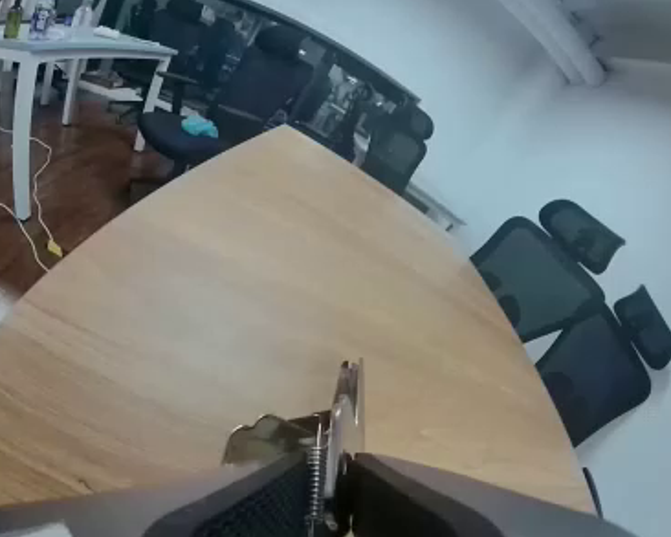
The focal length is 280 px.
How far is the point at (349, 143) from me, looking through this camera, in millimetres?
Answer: 1691
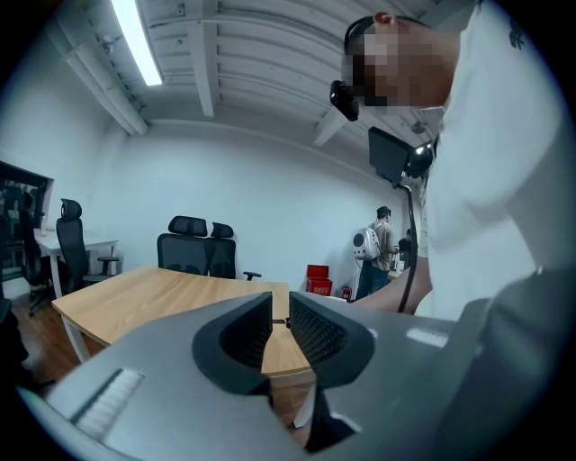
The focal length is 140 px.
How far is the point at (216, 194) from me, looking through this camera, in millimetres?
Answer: 1272
